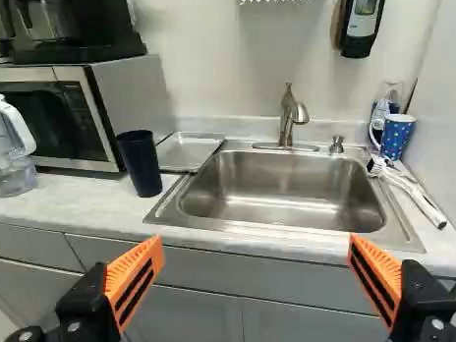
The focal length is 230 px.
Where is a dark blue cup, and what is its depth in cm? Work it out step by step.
Position in the image: (141, 164)
Edges: (133, 131), (147, 197)
Span in pixels = sqrt((147 - 133)**2 + (197 - 131)**2) = 67 px
Physical span ~ 17.4 cm
Distance from the camera = focal length * physical span / span in pixels = 230 * 17.4 / 67 = 59.7 cm
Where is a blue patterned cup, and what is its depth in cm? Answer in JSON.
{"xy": [396, 137], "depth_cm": 71.9}
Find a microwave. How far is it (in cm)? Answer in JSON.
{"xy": [104, 110], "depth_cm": 58.8}
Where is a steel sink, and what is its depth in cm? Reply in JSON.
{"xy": [275, 229], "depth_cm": 51.8}
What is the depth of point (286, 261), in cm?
48.9
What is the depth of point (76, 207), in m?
0.590
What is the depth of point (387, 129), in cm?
72.9
